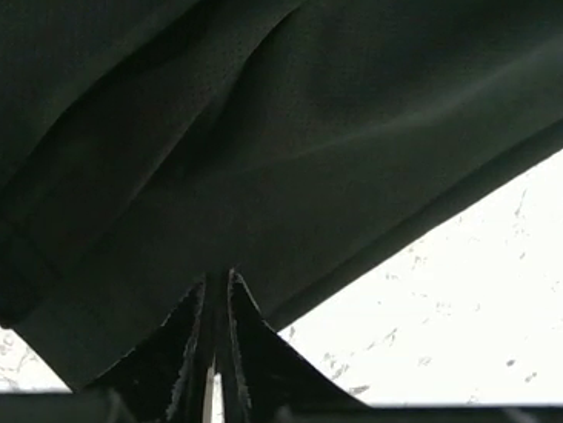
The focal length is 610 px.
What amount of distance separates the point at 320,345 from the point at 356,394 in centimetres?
4.1

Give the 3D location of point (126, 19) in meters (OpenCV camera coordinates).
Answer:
(-0.031, -0.039, 0.119)

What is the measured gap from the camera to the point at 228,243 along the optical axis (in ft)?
0.56

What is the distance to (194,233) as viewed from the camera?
0.17 metres

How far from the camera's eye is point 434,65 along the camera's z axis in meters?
0.15

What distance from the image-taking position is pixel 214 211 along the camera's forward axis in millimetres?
164

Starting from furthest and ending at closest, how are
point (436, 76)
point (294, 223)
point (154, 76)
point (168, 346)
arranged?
point (294, 223), point (436, 76), point (154, 76), point (168, 346)

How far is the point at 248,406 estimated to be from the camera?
0.07 metres

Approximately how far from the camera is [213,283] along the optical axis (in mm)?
140

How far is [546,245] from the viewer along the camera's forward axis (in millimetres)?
244

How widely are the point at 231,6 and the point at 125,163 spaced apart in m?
0.04

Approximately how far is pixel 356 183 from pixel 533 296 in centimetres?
12.5

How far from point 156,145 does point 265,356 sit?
5.5cm

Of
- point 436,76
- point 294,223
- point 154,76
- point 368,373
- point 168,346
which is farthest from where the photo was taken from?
point 368,373

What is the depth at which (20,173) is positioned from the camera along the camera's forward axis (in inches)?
4.96

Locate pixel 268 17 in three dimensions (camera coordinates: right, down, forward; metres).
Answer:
(-0.003, -0.040, 0.126)

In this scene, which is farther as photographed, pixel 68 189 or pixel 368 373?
pixel 368 373

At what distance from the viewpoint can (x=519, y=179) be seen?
0.21 meters

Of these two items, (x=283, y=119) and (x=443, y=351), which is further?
(x=443, y=351)

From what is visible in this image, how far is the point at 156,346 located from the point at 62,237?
4.5 cm

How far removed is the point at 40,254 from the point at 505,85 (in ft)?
0.43

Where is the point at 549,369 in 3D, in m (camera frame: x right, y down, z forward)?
(0.130, 0.077, 0.307)
